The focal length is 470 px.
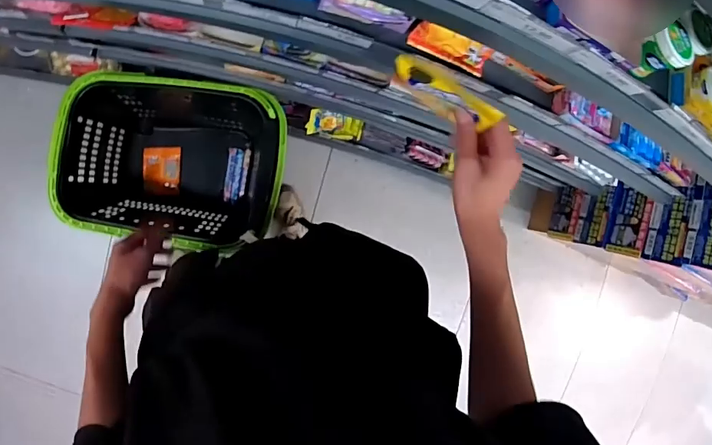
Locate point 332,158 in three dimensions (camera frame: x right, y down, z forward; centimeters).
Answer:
(-6.9, -20.1, 147.5)

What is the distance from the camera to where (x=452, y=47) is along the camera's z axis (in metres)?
0.639

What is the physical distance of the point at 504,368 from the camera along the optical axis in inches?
17.48

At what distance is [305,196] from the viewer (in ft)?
4.760

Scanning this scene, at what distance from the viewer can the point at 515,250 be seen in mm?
1698

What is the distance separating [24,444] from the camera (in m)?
1.219

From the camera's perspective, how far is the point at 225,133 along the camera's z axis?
1330 millimetres

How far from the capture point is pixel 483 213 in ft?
1.586

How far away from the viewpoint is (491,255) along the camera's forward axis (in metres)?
0.476

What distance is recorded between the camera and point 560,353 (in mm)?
1902

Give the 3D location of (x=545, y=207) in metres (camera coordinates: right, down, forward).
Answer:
(0.624, -0.059, 1.458)

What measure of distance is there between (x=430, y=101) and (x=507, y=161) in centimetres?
11.4

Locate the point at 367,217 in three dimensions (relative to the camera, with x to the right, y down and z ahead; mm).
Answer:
(37, -15, 1510)
